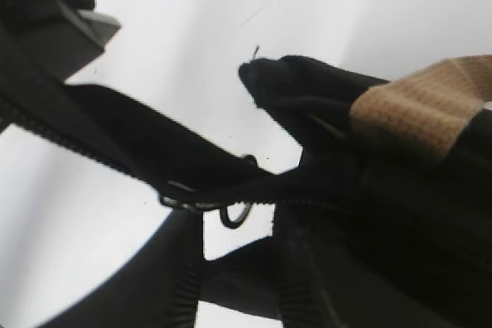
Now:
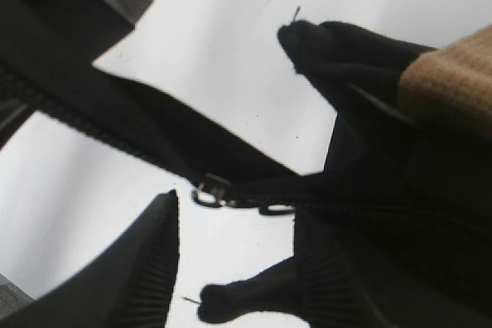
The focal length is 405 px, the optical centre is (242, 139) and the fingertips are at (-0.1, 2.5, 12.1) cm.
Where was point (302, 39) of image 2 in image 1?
[261, 76]
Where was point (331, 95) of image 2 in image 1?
[291, 128]
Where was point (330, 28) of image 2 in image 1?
[291, 62]
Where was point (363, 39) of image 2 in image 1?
[323, 72]
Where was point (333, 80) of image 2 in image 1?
[293, 113]
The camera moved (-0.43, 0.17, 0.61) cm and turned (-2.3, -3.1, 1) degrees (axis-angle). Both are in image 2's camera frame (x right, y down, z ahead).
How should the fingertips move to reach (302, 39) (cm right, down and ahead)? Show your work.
In image 1: (261, 76)
Lens distortion: small
Without the rotation = (261, 76) rotated by (2.3, 3.1, -1) degrees = (282, 58)
Shift in x = 282 − 302 = -20 px
Pixels from centre = 282 − 242 = 40 px
Depth = (focal length × move right − pixels from centre × move ahead) / shift = (405 × (-0.43) − 40 × 0.61) / (-20) = (-174.15 − 24.4) / (-20) = -198.55 / (-20) = 9.9 cm
Right of the camera = (x − centre x) × depth / focal length = (302 − 242) × 9.9 / 405 = 1.5 cm
Down from the camera = (y − centre y) × depth / focal length = (39 − 139) × 9.9 / 405 = -2.4 cm
Offset = (right, down, depth) − fingertips = (1.5, -2.4, 9.9) − (-0.1, 2.5, 12.1) = (1.6, -4.9, -2.2) cm
Is that point where the fingertips would close? no
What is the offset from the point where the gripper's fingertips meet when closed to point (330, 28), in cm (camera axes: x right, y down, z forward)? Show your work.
In image 1: (291, 62)
Lens distortion: small
Without the rotation = (291, 62) rotated by (2.3, 3.1, -1) degrees = (312, 43)
Shift in x = 312 − 330 = -18 px
Pixels from centre = 312 − 242 = 70 px
Depth = (focal length × move right − pixels from centre × move ahead) / shift = (405 × (-0.43) − 70 × 0.61) / (-18) = (-174.15 − 42.7) / (-18) = -216.85 / (-18) = 12.0 cm
Right of the camera = (x − centre x) × depth / focal length = (330 − 242) × 12.0 / 405 = 2.6 cm
Down from the camera = (y − centre y) × depth / focal length = (28 − 139) × 12.0 / 405 = -3.3 cm
Offset = (right, down, depth) − fingertips = (2.6, -3.3, 12.0) − (-0.1, 2.5, 12.1) = (2.7, -5.8, -0.1) cm
Is that point where the fingertips would close? no
